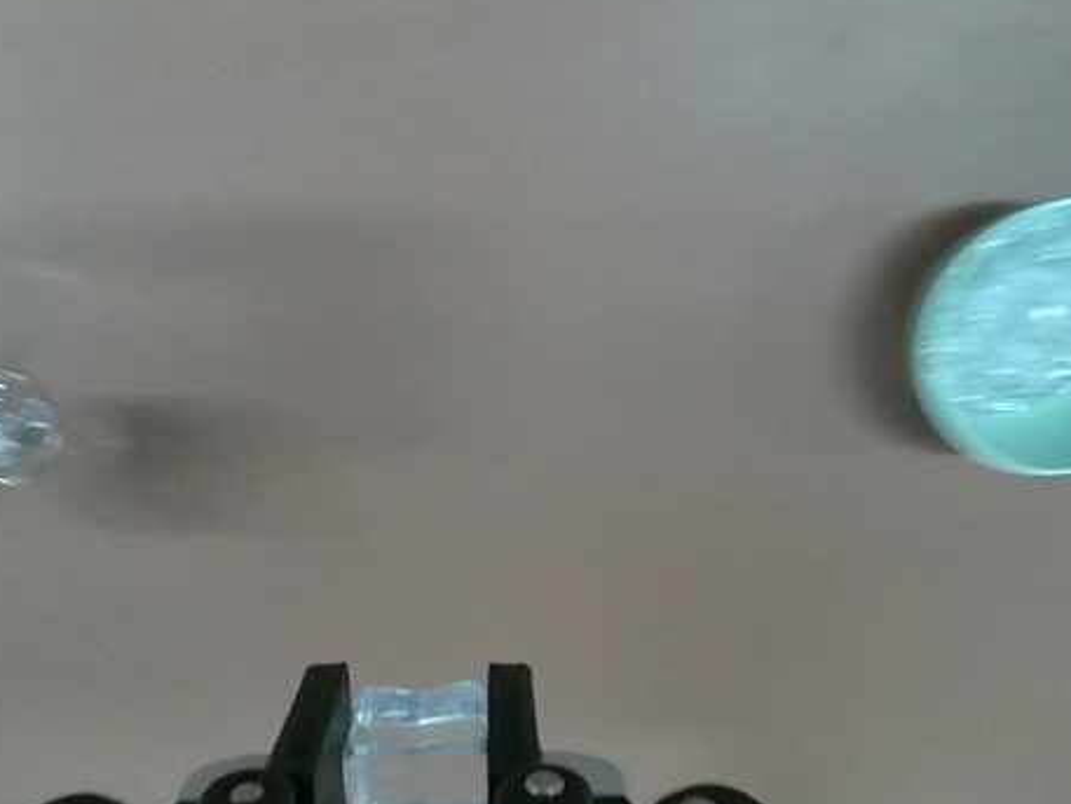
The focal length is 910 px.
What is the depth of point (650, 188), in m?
0.459
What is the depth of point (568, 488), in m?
0.505
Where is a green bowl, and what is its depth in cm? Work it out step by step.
Pixel: (1069, 334)
Opposite edges: (1063, 200), (1063, 474)
Apparent span = 474 - 200 = 274 px
True span ≈ 13.2 cm
Distance = focal length * true span / apparent span = 910 * 13.2 / 274 = 43.8 cm
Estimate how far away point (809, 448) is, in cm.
49.3
